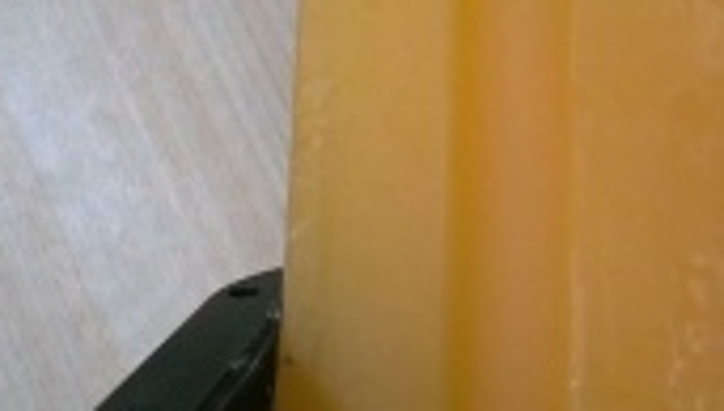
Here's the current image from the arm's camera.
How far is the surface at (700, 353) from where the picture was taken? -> Approx. 7.3 cm.
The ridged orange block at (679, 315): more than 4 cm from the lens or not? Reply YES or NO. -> YES.
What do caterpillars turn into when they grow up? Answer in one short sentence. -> Caterpillars turn into butterflies or moths.
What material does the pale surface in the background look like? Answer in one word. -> Wood
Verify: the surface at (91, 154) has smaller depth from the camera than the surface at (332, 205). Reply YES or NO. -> NO.
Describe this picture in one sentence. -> A blurry close-up shows a yellowish-orange object with lengthwise ridges or grooves, next to a black angled part, with a pale wood-grain surface behind them.
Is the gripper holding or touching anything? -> The dark piece at the bottom edge, which may be a gripper finger, appears to meet the side of a yellowish-orange object, but it isn't clear whether it is gripping it.
